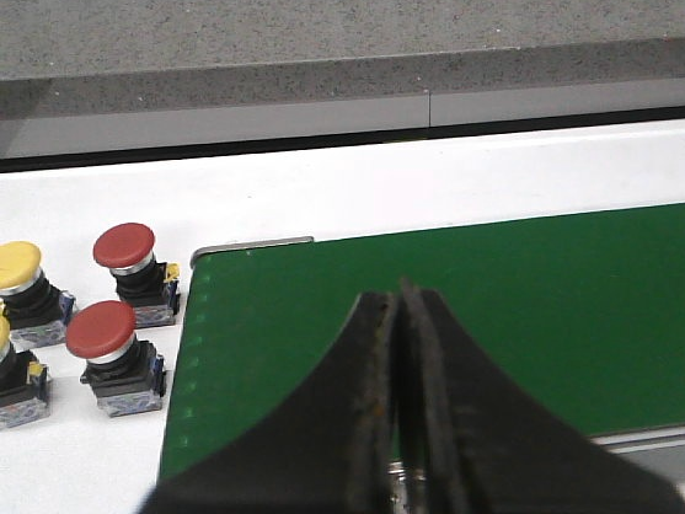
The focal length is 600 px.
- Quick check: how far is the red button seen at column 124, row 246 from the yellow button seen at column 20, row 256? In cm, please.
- 6.4 centimeters
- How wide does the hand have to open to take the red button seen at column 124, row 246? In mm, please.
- 36 millimeters
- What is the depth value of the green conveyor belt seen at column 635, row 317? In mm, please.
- 344 millimeters
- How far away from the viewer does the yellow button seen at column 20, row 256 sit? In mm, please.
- 385 millimeters
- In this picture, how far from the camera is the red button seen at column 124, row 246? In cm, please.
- 38.9 centimeters
